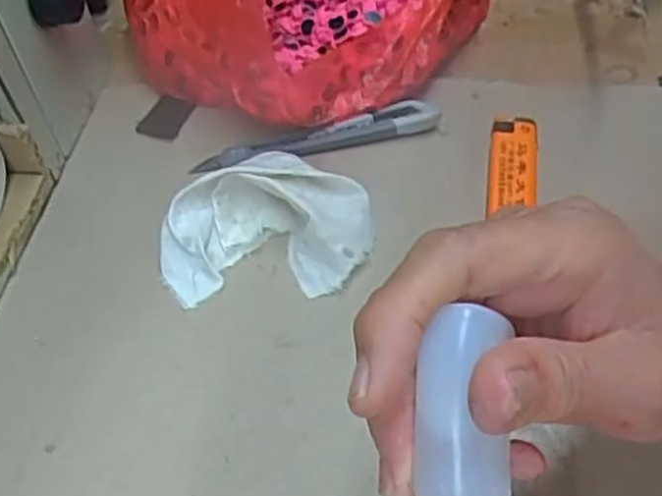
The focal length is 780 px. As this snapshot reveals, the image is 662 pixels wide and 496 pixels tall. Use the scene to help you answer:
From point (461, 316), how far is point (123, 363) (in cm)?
21.4

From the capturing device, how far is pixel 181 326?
367 millimetres

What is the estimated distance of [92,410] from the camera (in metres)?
0.343

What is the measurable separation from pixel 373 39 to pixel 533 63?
9.8 centimetres

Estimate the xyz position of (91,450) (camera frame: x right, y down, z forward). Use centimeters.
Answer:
(-10.4, 8.8, 33.1)

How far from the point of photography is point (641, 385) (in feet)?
0.642

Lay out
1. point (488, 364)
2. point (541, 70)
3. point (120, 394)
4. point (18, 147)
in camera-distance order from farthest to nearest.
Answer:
point (541, 70)
point (18, 147)
point (120, 394)
point (488, 364)

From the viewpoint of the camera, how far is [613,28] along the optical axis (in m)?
0.482

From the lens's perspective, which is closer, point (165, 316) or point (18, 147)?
point (165, 316)

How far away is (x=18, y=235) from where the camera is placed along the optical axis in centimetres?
40.4

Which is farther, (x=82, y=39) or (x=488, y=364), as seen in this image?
(x=82, y=39)

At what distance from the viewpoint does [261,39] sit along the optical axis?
0.398 meters

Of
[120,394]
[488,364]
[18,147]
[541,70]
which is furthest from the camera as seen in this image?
[541,70]

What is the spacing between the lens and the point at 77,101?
474 mm

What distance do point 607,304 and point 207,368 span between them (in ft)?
0.657

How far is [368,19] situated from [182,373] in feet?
0.736

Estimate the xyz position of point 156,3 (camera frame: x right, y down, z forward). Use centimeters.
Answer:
(-10.1, -14.0, 46.0)

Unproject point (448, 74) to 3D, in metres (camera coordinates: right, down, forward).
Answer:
(0.067, -0.099, 0.460)

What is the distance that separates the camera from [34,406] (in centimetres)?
34.7

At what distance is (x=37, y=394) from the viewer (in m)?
0.351

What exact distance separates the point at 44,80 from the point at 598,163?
306mm

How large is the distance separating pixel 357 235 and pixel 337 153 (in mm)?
72

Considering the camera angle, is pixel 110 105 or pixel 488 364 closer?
pixel 488 364
